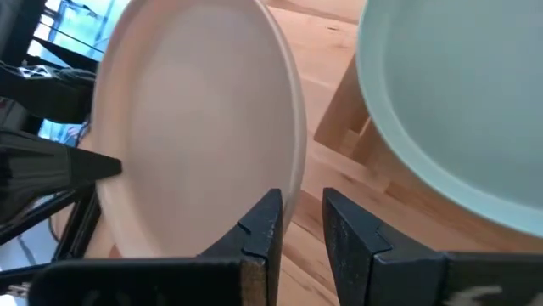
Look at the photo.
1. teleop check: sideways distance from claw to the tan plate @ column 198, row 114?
6.2 centimetres left.
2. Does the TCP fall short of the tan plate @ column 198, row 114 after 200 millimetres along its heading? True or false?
False
